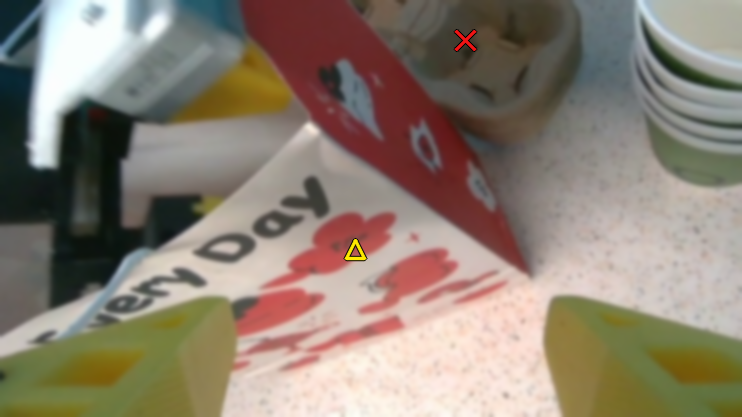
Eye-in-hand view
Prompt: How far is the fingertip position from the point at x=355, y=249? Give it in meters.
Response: 0.090 m

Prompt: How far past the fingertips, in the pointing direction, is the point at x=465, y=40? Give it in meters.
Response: 0.285 m

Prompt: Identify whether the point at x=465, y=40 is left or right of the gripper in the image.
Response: Right

